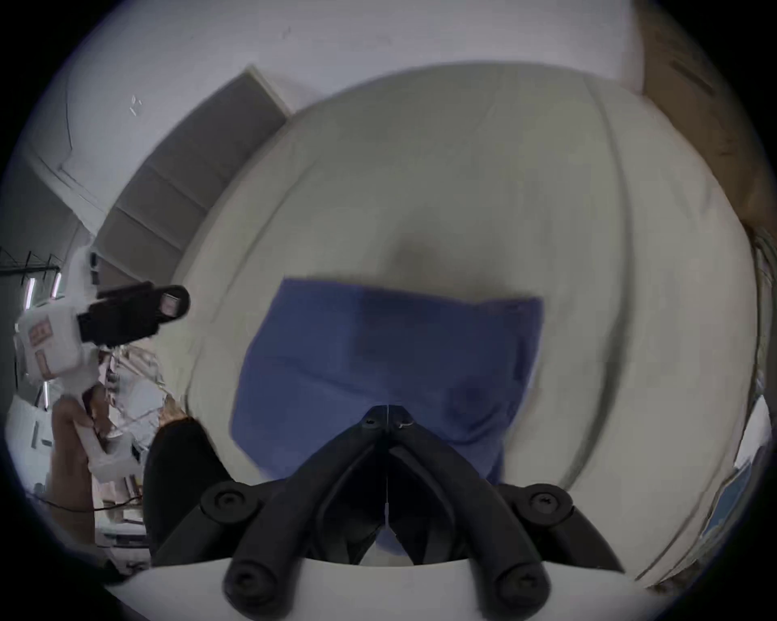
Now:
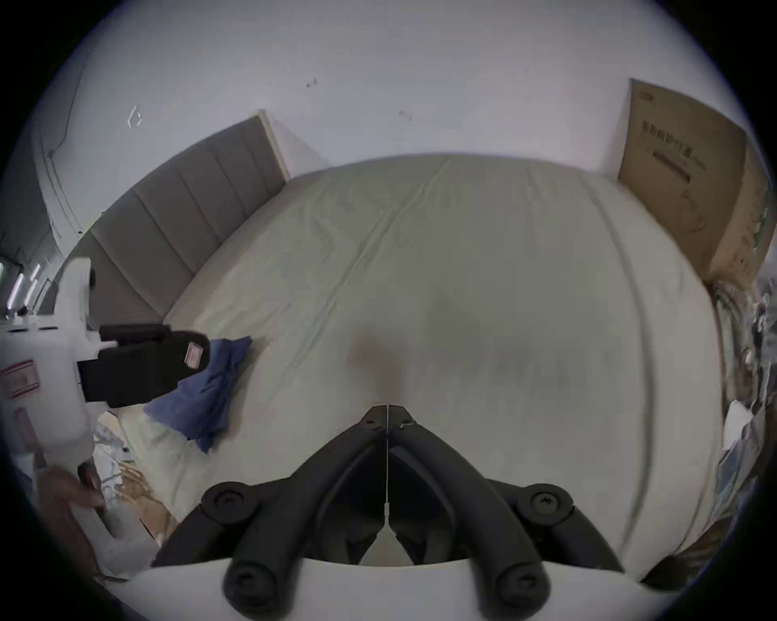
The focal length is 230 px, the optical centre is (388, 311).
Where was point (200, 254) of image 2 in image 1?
[211, 196]
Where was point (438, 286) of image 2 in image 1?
[360, 172]
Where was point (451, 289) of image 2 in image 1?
[370, 172]
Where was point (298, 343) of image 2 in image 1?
[252, 241]
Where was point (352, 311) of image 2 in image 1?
[290, 208]
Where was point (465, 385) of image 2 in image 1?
[349, 253]
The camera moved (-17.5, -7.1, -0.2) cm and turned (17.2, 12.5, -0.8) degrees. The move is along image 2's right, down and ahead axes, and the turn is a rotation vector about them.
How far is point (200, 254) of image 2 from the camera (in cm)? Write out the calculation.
Match in image 1: (211, 196)
Lens distortion: too large to triangulate
Depth by eye ≈ 54.7 cm
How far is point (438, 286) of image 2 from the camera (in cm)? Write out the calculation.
Match in image 1: (360, 172)
Lens distortion: too large to triangulate
Depth by eye ≈ 32.1 cm
